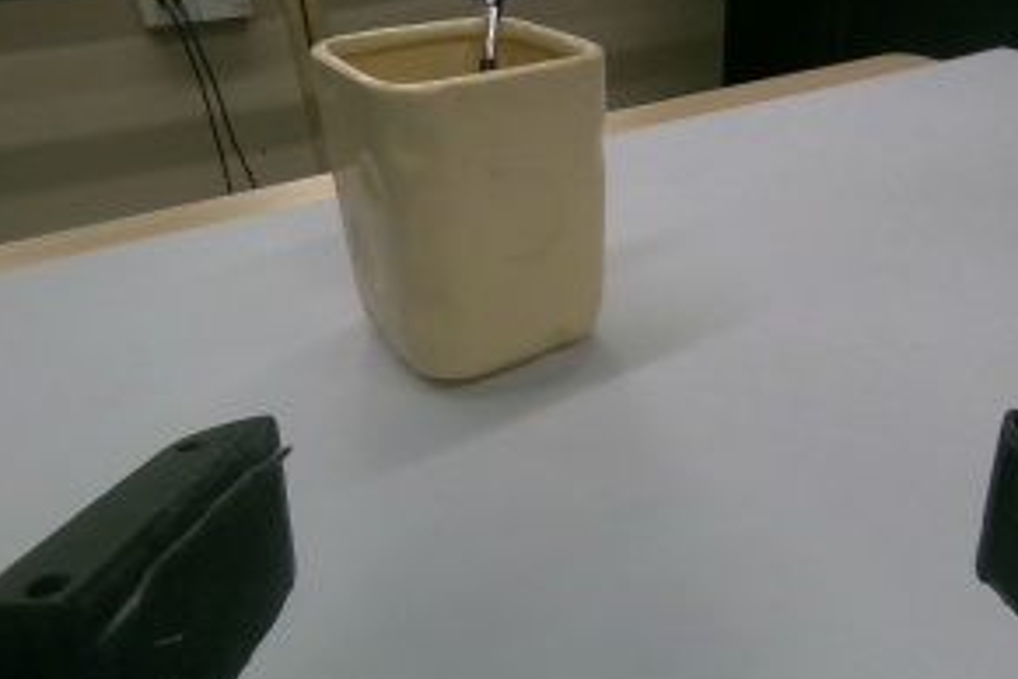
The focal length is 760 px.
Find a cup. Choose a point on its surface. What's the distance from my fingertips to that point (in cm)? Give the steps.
Where the fingertips would meet: at (625, 445), depth ≈ 11.4 cm
Cup: at (474, 201), depth ≈ 23.9 cm
Forward = object depth - fingertip depth = 23.9 - 11.4 = 12.5 cm
Right of the fingertips ≈ -3.7 cm
Down from the fingertips ≈ -6.9 cm
Distance = sqrt(forward^2 + right^2 + down^2) = sqrt(12.5^2 + (-3.7)^2 + (-6.9)^2) = 14.7 cm
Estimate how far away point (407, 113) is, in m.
0.218
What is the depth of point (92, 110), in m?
1.235
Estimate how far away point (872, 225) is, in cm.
38.6
